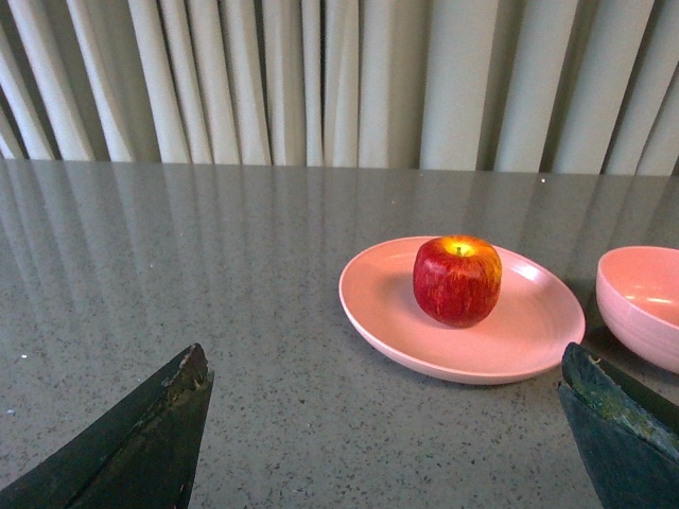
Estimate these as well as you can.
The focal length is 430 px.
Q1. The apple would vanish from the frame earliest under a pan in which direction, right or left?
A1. left

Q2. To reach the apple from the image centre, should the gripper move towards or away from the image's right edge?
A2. towards

